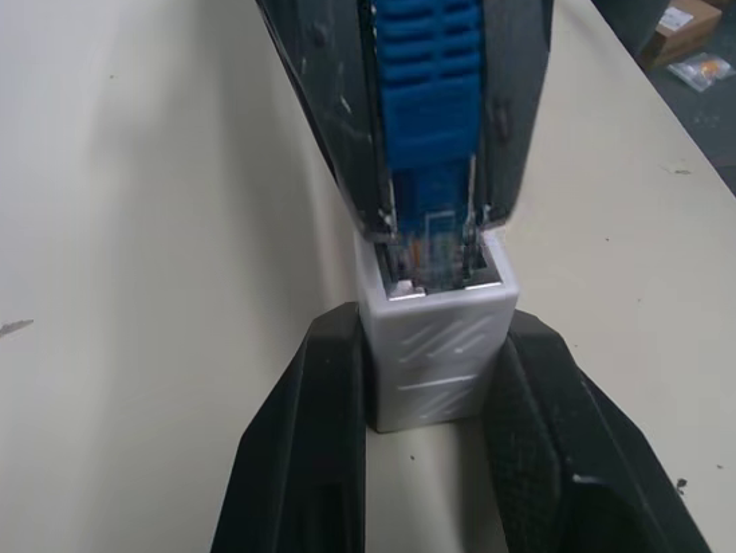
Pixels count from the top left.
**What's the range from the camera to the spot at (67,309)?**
4.3 inches

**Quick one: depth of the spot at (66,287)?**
4.4 inches

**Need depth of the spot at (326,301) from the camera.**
4.3 inches

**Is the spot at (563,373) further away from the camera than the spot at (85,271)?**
no

